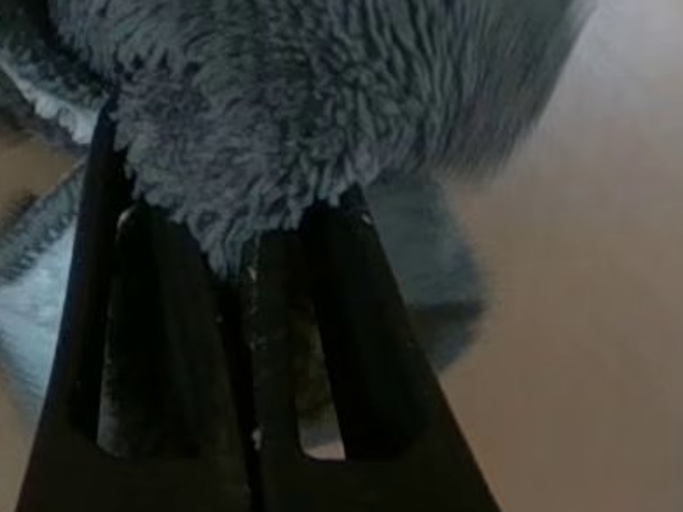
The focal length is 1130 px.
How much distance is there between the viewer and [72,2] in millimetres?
103

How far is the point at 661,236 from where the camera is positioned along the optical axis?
0.26 meters

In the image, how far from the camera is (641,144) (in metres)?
0.25

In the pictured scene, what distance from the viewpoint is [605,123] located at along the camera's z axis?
0.24 m

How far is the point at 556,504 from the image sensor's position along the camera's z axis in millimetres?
276
